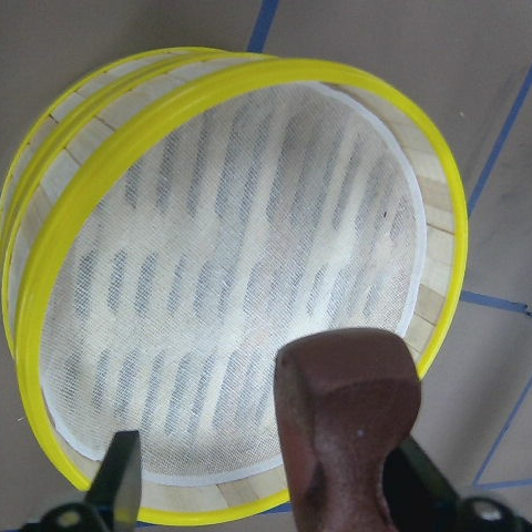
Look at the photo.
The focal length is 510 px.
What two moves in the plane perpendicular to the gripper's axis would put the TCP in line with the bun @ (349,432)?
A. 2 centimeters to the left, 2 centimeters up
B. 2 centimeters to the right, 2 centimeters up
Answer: B
